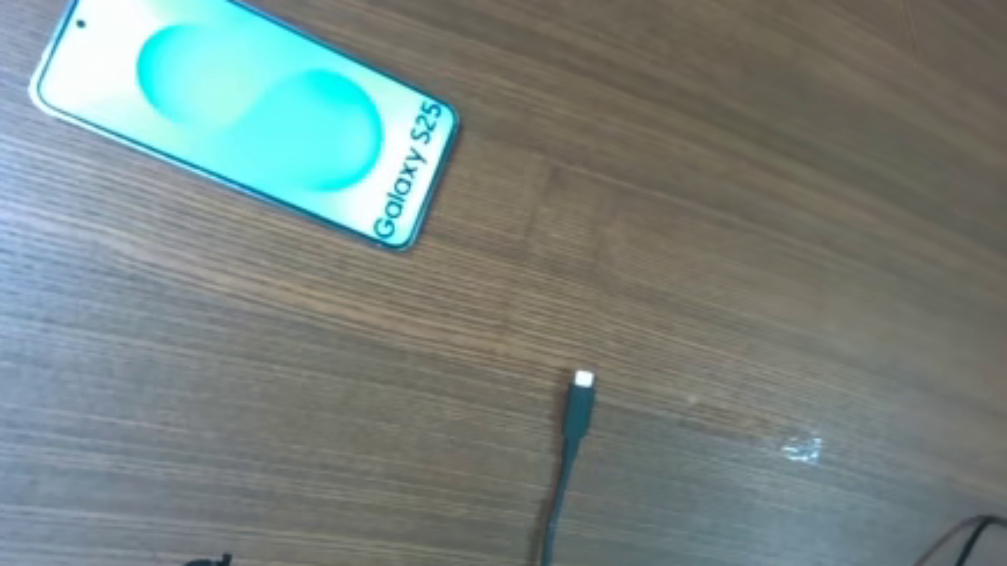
Q1. Give your best guess for how wide the phone is. [mm]
A1. 69

Q2. From where this photo was taken, how far away is the phone in mm?
A2. 294

